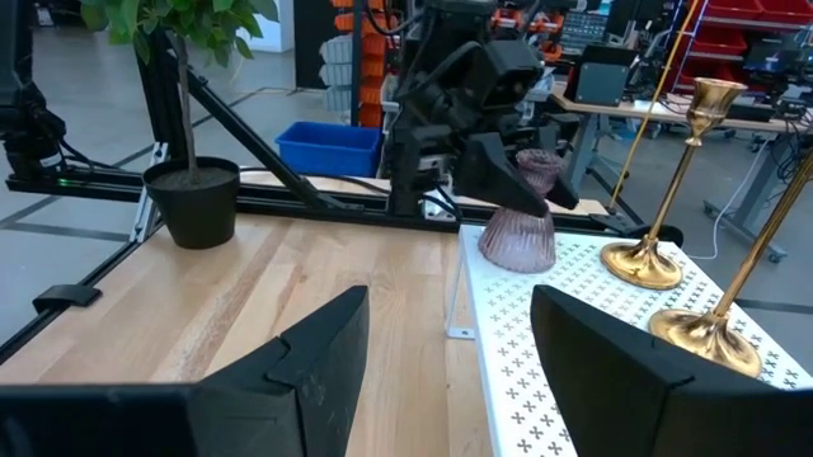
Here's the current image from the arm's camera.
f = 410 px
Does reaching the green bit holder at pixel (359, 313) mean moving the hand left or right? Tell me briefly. I don't see any green bit holder in this image.
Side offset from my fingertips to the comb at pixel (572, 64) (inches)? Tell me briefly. This photo doesn't show any comb.
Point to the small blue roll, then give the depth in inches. I can't spot any small blue roll.
